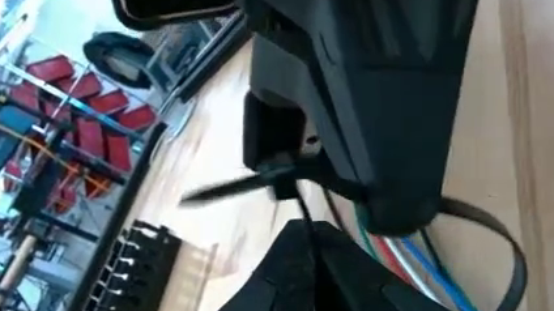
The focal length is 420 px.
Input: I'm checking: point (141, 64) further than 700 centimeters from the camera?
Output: No.
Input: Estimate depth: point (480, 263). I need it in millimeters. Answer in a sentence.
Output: The range from the camera to point (480, 263) is 141 millimeters.
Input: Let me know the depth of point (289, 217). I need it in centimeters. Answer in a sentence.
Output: The camera is separated from point (289, 217) by 25.9 centimeters.
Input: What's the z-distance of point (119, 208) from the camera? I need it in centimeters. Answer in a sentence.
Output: From the viewpoint of this photo, point (119, 208) is 66.1 centimeters away.
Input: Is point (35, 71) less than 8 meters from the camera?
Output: Yes.
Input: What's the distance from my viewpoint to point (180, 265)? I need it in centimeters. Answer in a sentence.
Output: The z-distance from the camera to point (180, 265) is 36.6 centimeters.
